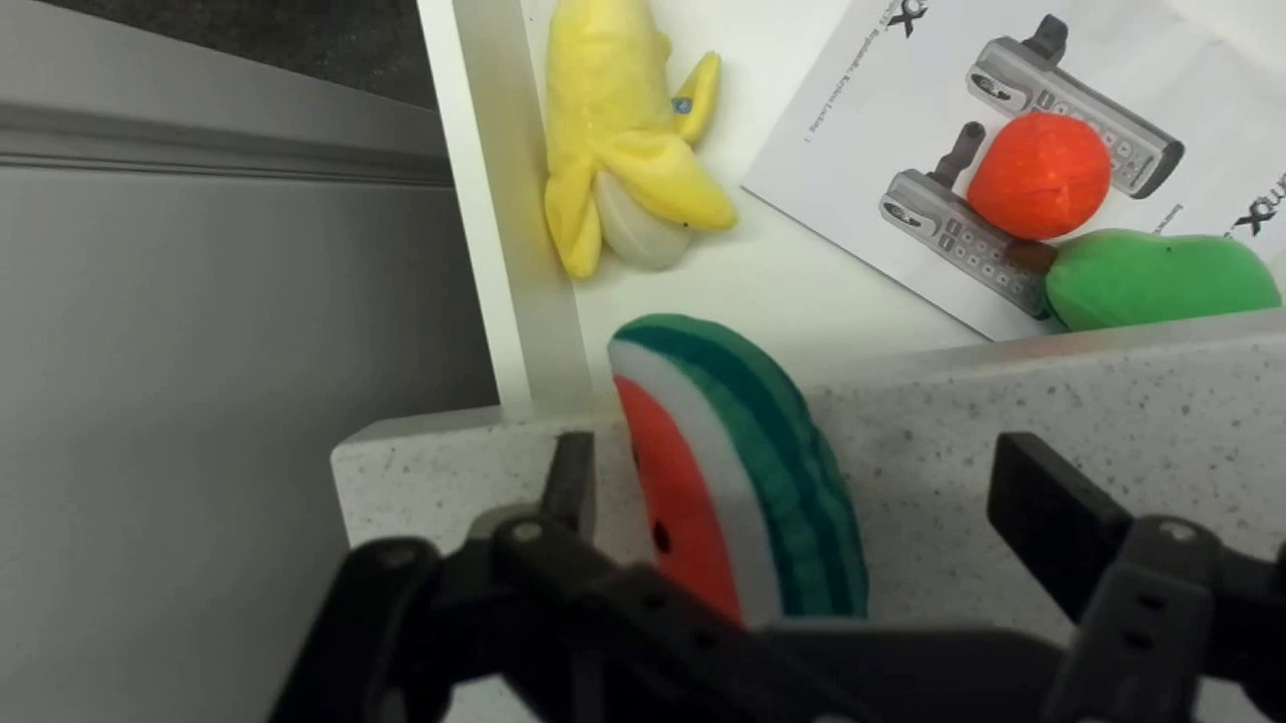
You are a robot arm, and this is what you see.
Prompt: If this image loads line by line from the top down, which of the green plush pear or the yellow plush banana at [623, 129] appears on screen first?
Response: the yellow plush banana

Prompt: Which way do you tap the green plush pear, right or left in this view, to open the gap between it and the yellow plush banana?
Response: right

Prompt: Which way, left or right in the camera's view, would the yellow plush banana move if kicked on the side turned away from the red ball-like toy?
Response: right

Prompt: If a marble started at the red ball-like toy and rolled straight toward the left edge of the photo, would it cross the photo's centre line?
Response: yes

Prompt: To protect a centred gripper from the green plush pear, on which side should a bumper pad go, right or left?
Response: right

